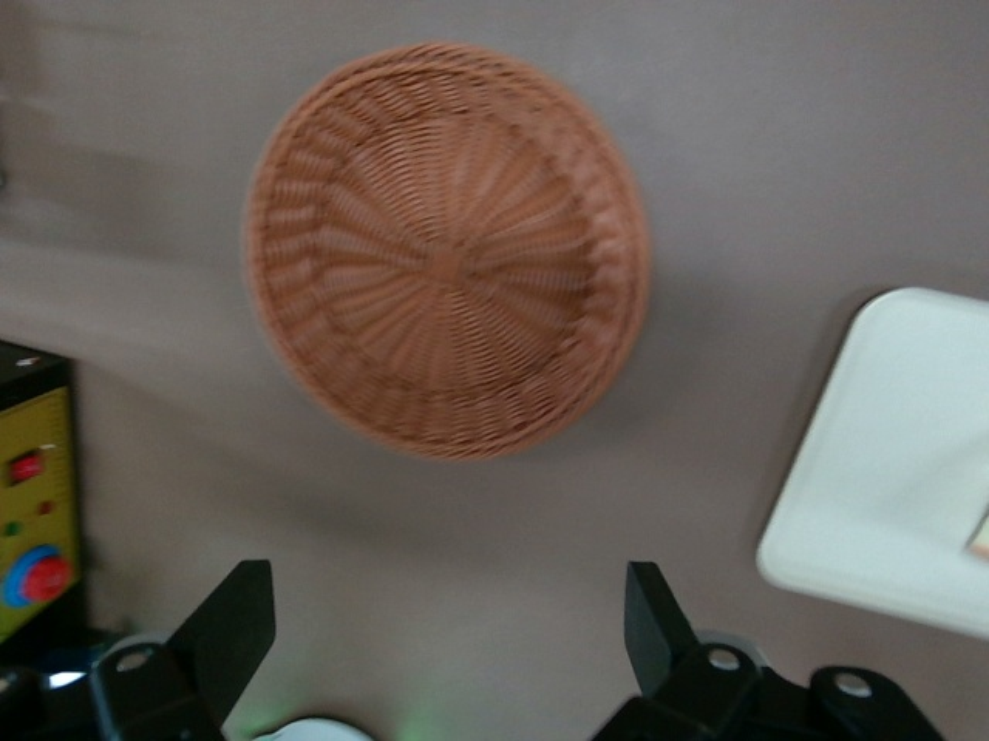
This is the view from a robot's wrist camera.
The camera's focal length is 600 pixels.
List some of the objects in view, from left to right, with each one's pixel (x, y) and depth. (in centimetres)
- yellow black control box: [42, 609], 60.1 cm
- round wicker basket: [448, 249], 46.6 cm
- white plastic tray: [883, 500], 48.4 cm

